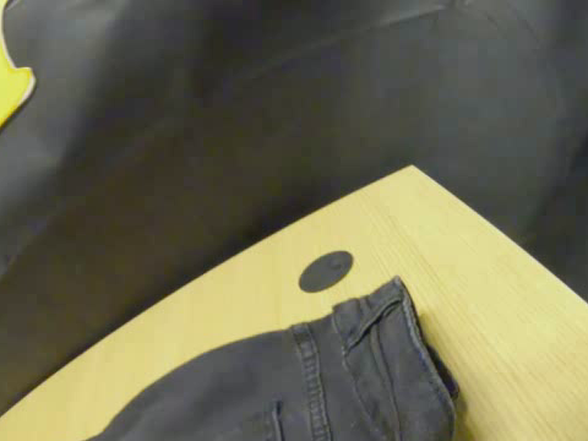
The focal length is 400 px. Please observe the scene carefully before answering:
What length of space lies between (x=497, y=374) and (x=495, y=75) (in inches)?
16.10

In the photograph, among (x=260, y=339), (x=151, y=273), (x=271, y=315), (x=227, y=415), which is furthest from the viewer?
(x=151, y=273)

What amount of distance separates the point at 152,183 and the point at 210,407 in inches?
12.16

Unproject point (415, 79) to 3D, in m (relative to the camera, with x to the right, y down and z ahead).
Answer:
(0.129, -0.198, 0.429)

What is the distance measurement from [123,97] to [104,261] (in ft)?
0.765

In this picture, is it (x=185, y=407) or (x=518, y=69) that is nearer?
(x=185, y=407)

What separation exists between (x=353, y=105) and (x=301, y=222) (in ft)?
0.551

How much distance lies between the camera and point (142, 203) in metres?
0.462

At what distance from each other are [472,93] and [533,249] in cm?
27.2

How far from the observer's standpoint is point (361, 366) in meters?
0.197

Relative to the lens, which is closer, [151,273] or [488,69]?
[488,69]

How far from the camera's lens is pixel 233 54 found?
40.1 cm

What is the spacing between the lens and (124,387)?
0.361 meters

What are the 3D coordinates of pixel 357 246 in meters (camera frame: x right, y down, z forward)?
(0.058, 0.027, 0.355)

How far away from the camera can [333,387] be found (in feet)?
0.649

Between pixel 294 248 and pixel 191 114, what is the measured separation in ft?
0.693

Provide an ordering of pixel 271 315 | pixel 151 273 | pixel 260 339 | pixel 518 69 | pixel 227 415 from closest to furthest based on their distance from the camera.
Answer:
1. pixel 227 415
2. pixel 260 339
3. pixel 271 315
4. pixel 518 69
5. pixel 151 273

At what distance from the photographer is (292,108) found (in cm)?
43.9

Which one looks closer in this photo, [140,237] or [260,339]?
[260,339]

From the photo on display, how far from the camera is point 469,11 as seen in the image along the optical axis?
37.6 cm

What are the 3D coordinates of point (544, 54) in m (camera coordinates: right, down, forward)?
(0.279, -0.257, 0.379)

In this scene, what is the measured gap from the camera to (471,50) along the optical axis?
0.401 m

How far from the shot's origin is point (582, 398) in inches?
4.78
